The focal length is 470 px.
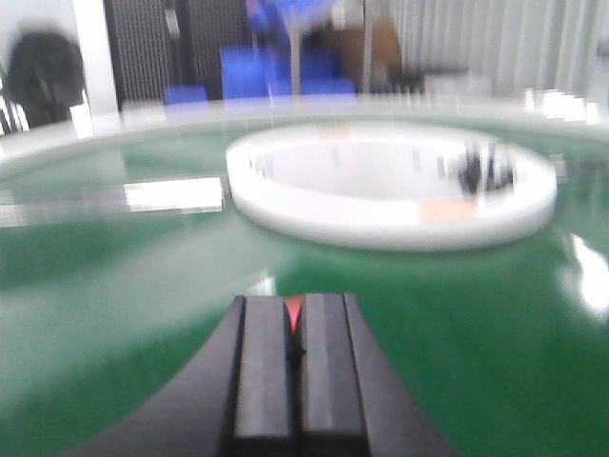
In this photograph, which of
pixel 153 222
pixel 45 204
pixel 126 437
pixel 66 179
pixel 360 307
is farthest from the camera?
pixel 66 179

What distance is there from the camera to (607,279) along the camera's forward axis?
525 mm

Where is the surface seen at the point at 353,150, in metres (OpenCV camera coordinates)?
(0.152, -0.150, 1.203)

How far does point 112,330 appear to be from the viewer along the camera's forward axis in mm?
446

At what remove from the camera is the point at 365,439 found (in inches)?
3.07

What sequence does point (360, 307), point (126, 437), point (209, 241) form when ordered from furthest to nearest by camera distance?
1. point (209, 241)
2. point (360, 307)
3. point (126, 437)

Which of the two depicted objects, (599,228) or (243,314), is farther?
(599,228)

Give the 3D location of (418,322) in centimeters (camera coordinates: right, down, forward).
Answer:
(11.9, 10.9, 45.3)

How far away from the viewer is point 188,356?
410mm

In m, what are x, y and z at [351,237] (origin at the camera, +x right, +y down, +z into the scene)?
(0.078, 0.039, 0.640)

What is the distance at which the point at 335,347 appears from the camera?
3.97 inches

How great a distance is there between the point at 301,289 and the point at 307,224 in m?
0.158

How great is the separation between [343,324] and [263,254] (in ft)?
1.633

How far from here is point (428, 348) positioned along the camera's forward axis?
415 mm

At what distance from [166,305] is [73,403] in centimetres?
14.3

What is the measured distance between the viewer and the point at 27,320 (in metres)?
0.466

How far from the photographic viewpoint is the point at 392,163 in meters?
1.189

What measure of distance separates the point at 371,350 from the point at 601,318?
453 millimetres

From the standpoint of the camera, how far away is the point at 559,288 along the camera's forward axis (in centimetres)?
50.9

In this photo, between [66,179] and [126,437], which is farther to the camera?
[66,179]

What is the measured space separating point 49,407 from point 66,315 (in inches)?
5.29

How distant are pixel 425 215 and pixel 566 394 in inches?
11.56

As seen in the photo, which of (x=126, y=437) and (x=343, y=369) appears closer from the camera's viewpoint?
(x=126, y=437)
